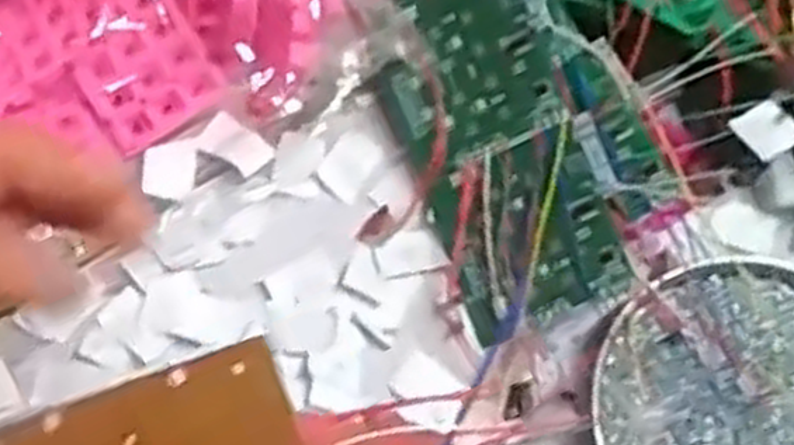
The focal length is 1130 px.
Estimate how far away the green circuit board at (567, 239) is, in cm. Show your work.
Edges: (494, 145), (556, 314)
Physical size: about 7.2 cm
Apparent size = sqrt((556 - 494)^2 + (314 - 145)^2) = 180 px
Depth = focal length * physical size / apparent size = 1130 * 7.2 / 180 = 45.2 cm
